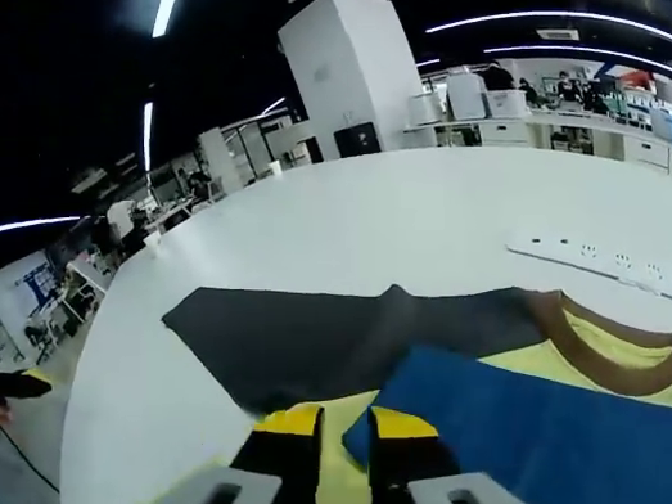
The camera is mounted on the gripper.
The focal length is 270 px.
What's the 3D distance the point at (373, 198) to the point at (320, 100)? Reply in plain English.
A straight line from the point at (373, 198) to the point at (320, 100) would be 262.3 cm long.
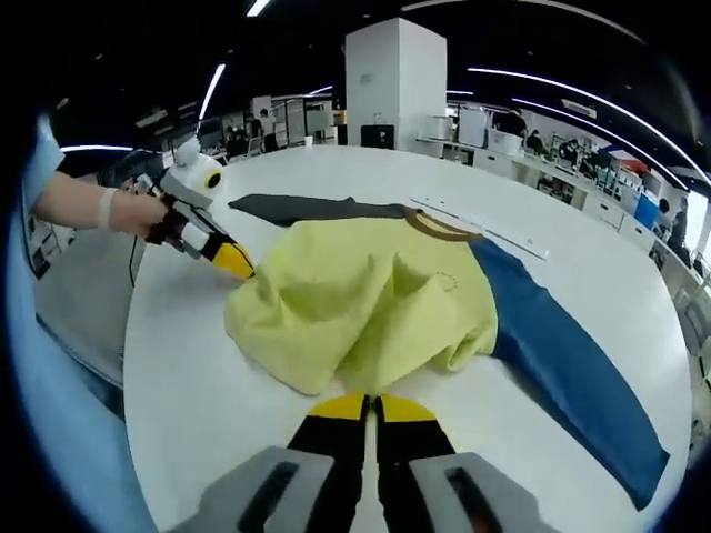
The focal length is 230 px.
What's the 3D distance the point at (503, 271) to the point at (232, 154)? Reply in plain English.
A straight line from the point at (503, 271) to the point at (232, 154) would be 545.7 cm long.
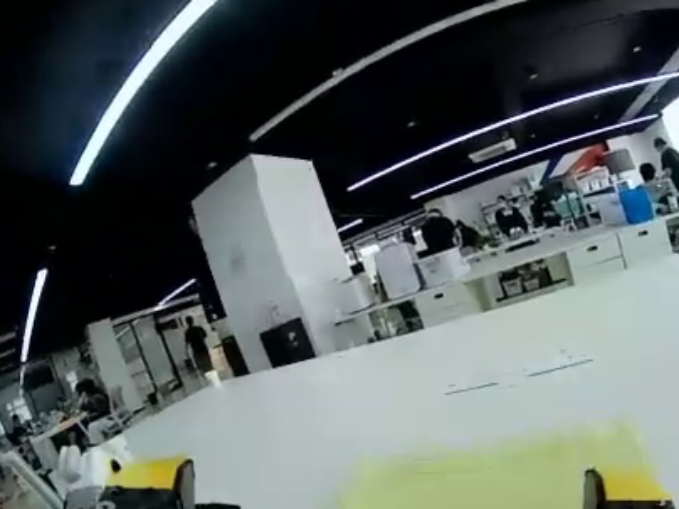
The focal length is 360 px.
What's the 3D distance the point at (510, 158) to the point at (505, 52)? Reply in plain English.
A straight line from the point at (510, 158) to the point at (505, 52) would be 320.1 cm long.
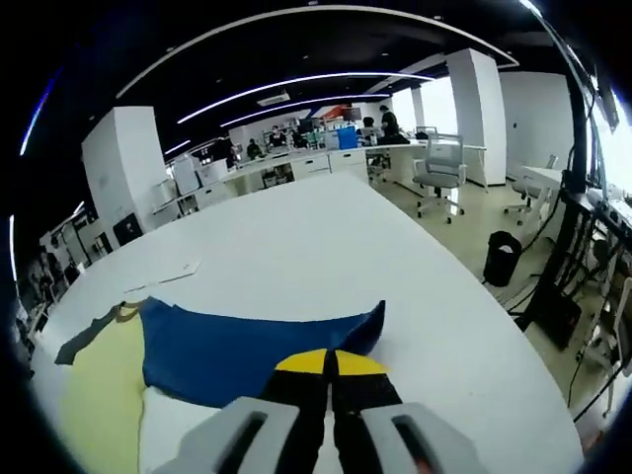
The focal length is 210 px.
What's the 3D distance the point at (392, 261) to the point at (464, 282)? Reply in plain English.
A straight line from the point at (392, 261) to the point at (464, 282) would be 10.5 cm long.
